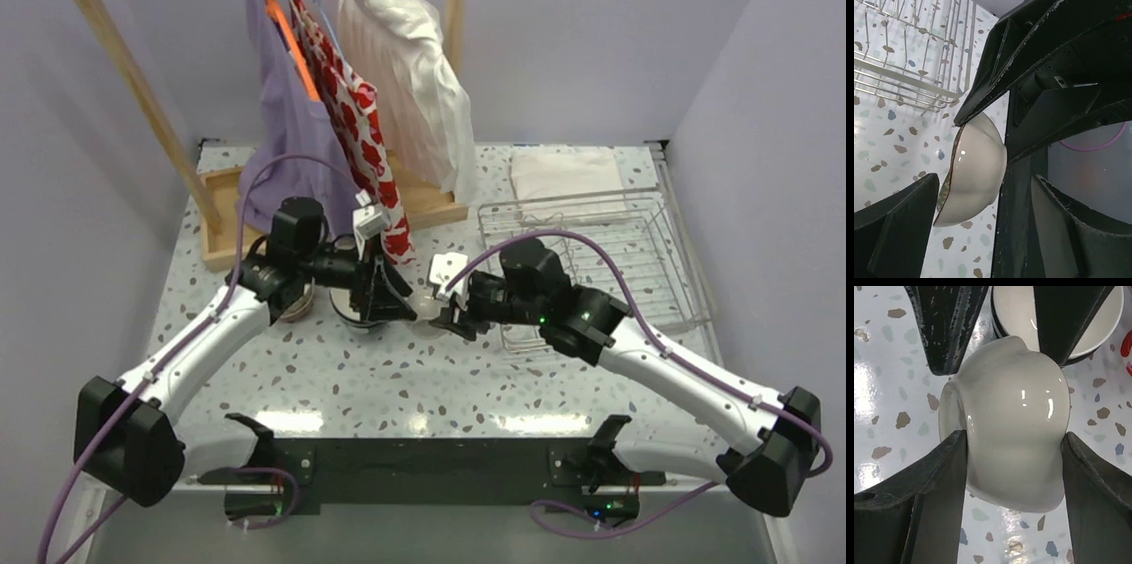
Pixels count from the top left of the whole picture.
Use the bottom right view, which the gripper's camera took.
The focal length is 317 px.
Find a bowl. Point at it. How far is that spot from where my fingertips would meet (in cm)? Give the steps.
Where the fingertips would meet: at (1014, 439), depth ≈ 14.9 cm
Bowl: at (1012, 422), depth ≈ 13.7 cm
Forward = object depth − fingertip depth = 13.7 − 14.9 = -1.2 cm
Right of the fingertips ≈ -0.1 cm
Down from the fingertips ≈ -0.9 cm
Straight-line distance = √(forward² + right² + down²) = √((-1.2)² + (-0.1)² + (-0.9)²) = 1.5 cm
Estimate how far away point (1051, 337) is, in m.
0.161
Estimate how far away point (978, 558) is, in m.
0.335
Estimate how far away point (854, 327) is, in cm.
35.6
